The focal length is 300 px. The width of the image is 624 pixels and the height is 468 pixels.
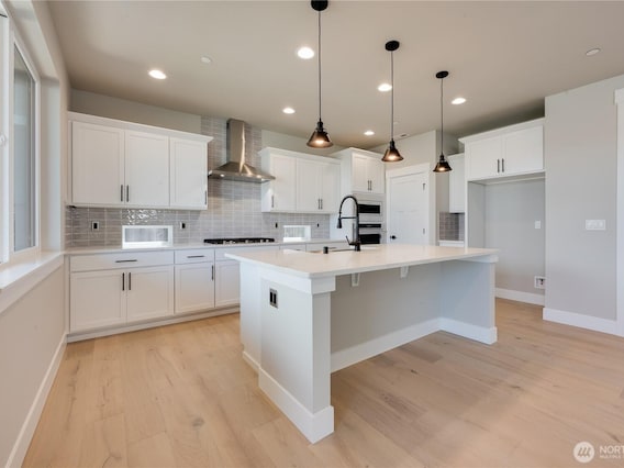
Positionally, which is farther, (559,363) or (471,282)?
(471,282)

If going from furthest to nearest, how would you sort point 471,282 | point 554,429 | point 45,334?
point 471,282 → point 45,334 → point 554,429

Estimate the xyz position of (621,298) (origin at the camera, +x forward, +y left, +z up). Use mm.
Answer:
(2899, -3162, -657)

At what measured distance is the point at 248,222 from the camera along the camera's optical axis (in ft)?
15.1

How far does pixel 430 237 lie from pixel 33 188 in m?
4.69

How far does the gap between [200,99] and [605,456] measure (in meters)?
4.49

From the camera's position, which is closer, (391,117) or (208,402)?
(208,402)

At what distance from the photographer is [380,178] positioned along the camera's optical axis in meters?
5.33

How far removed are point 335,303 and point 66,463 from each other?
1.68m

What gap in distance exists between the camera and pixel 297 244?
4300 millimetres

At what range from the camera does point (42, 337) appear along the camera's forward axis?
79.8 inches

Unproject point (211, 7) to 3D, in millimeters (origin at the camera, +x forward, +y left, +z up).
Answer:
(2134, 709, 1612)

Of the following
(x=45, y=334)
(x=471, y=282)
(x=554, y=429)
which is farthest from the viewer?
(x=471, y=282)

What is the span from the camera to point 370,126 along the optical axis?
15.0 ft

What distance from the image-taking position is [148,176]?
354 cm

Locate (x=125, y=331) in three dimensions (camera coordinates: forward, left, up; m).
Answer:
(3.26, 1.99, -1.05)

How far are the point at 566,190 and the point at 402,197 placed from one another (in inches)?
89.6

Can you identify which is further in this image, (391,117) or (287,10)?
(391,117)

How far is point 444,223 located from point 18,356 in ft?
16.4

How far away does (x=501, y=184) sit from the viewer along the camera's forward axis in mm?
4496

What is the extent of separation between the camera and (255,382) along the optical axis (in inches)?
84.9

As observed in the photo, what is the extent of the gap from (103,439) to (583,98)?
16.6ft

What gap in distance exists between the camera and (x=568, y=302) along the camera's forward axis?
3279mm
